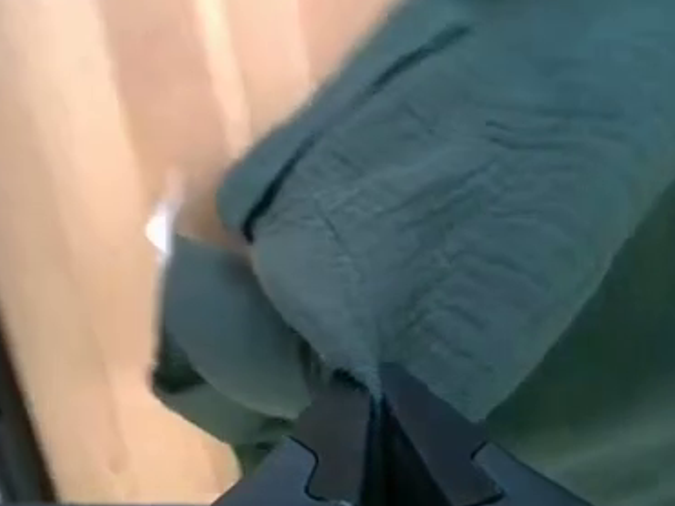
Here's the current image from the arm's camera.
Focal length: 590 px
- real distance the point at column 554, row 17 to the point at column 548, row 441: 6.7 inches
- closer one (the point at column 584, row 53, the point at column 253, row 91): The point at column 584, row 53
- the point at column 15, row 374 ↔ the point at column 584, row 53 distance: 11.8 inches
- estimated 3D distance, the point at column 102, row 445 to the point at column 253, row 91: 7.7 inches
- sensor-to-point at column 102, row 445 distance: 11.8 inches
- more distant: the point at column 548, row 441 or the point at column 100, row 461: The point at column 100, row 461
- the point at column 554, row 17 camera range: 8.8 inches
- the point at column 15, row 374 camera distance: 11.8 inches
